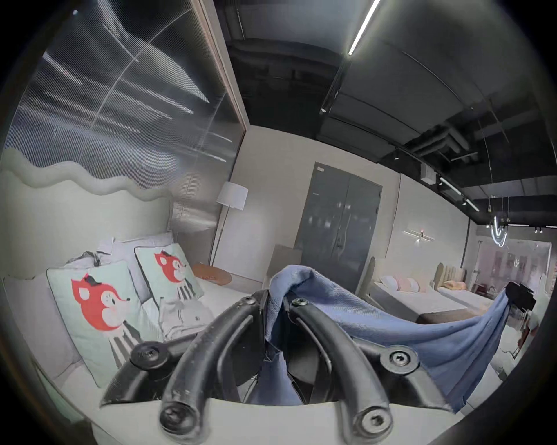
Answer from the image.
The z-distance from the camera to pixel [398, 184] is 2.79 m.
The Euclidean distance from pixel [417, 199] to pixel [324, 196] measures 2.26 m.
Between pixel [417, 199] and pixel [175, 241], the one that lies farther from the camera is pixel [417, 199].
Straight-line distance, pixel [175, 241] to pixel [188, 160]: 0.83 m.
For pixel [188, 160] versus pixel [231, 141], closer to the camera is pixel [188, 160].
From the lens, pixel [386, 160] is about 2.80 m away.
